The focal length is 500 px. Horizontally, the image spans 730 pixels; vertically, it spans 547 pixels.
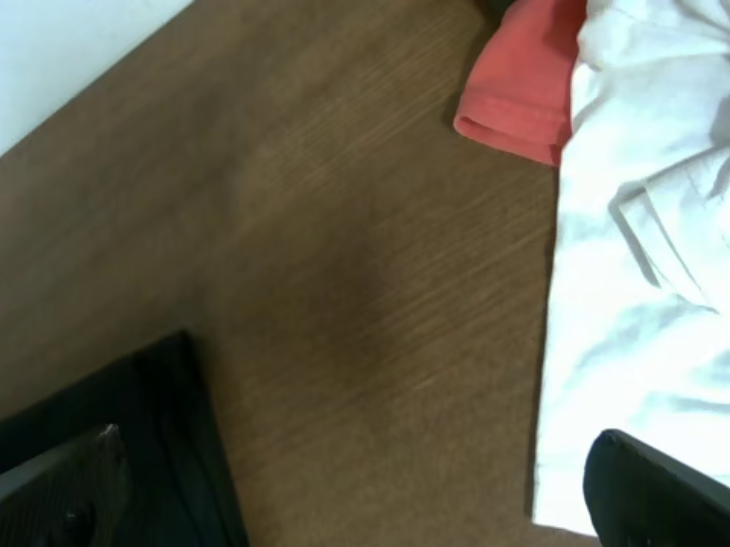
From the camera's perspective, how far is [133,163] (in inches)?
11.02

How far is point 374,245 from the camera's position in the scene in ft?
0.73

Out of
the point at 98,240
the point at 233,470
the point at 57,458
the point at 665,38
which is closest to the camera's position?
the point at 57,458

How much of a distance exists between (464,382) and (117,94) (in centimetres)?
26.1

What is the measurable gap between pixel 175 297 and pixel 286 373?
76mm

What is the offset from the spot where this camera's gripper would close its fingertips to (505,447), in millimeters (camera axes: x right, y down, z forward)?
(56, 32, 95)

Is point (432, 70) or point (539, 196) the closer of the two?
point (539, 196)

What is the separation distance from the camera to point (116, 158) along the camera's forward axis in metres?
0.28

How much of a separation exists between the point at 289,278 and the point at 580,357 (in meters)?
0.13

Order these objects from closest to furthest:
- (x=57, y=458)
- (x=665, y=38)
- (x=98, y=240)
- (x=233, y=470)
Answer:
(x=57, y=458), (x=665, y=38), (x=233, y=470), (x=98, y=240)

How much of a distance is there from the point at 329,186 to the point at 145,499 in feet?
0.57

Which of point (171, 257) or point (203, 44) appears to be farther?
point (203, 44)

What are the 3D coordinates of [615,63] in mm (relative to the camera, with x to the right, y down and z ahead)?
(94, -79, 186)

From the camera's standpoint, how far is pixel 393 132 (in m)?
0.23

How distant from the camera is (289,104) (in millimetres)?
253

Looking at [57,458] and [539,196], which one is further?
[539,196]

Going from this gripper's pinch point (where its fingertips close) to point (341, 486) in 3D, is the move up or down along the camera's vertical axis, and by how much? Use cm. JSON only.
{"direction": "down", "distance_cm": 5.5}

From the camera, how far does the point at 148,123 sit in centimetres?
28.2

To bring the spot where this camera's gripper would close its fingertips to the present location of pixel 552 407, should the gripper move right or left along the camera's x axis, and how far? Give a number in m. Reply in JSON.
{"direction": "right", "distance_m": 0.072}

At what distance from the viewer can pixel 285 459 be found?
0.22 m

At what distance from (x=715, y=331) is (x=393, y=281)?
0.12 m

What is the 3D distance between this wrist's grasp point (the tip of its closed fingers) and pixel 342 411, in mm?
121

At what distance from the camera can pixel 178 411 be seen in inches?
9.31

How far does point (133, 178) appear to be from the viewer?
278 millimetres

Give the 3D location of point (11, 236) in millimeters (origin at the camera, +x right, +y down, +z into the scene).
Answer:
(-221, -23, 301)

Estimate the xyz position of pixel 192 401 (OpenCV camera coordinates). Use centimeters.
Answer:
(-8.3, 6.2, 23.5)

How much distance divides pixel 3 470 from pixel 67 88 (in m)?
0.23
